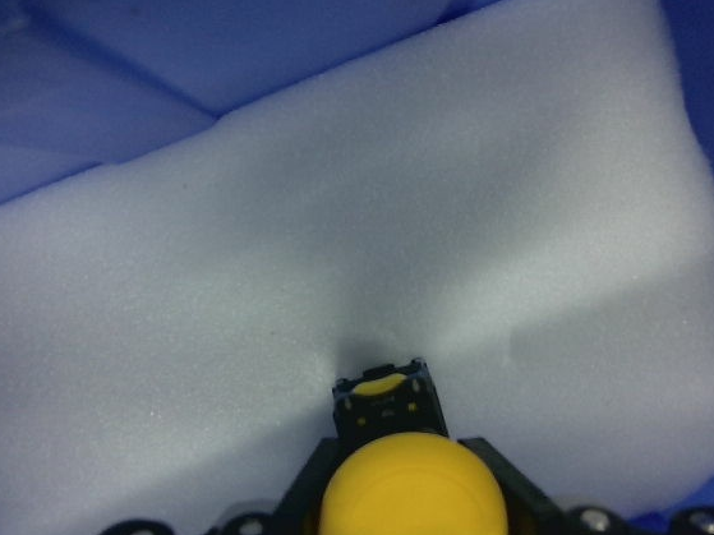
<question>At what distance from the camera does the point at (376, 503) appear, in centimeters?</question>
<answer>12.3 centimeters</answer>
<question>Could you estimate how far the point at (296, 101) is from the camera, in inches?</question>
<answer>7.1 inches</answer>
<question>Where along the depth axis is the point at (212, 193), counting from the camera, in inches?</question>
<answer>7.2 inches</answer>
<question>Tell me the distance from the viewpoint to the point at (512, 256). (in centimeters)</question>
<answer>19.0 centimeters</answer>
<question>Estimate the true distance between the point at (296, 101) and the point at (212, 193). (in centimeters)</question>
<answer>3.9 centimeters</answer>
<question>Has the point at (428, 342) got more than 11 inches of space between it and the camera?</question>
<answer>No</answer>
